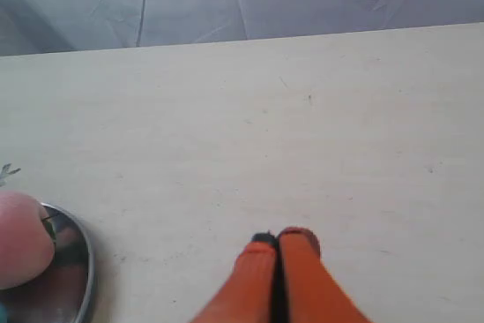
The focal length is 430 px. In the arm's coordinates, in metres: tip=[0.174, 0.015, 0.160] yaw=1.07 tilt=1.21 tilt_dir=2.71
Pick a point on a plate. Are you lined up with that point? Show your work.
Plate: pixel (71, 282)
Going straight down, the gripper lands: below the picture
Offset right in the picture ≈ -0.202 m
Offset up in the picture ≈ 0.132 m
Picture right, in the arm's axes = (cos(yaw), sin(yaw)) = (cos(1.07), sin(1.07)) = (0.480, 0.877)
Picture up, in the arm's axes = (-sin(yaw), cos(yaw)) = (-0.877, 0.480)
Move = offset right · picture right + offset up · picture up = -0.202 · (0.480, 0.877) + 0.132 · (-0.877, 0.480) = (-0.213, -0.114) m
New position = tip + move = (0.174, 0.015) + (-0.213, -0.114) = (-0.039, -0.099) m
Length of the move = √((-0.213)² + (-0.114)²) = 0.242 m
Lined up (within 0.02 m)? 0.242 ≥ 0.02, so no
